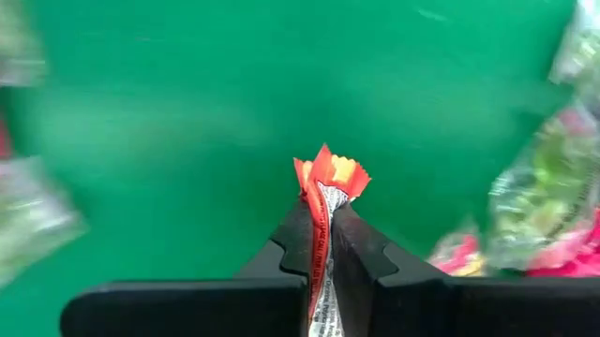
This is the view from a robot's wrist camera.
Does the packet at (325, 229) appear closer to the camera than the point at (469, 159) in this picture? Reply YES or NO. YES.
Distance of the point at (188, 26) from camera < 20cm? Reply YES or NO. YES.
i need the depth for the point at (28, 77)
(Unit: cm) The point at (28, 77) sits about 12.5cm away.
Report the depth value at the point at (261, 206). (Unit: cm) 12.9cm or so.
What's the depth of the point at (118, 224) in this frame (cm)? Looks like 13.5cm.
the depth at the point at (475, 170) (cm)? It's 12.0cm away.
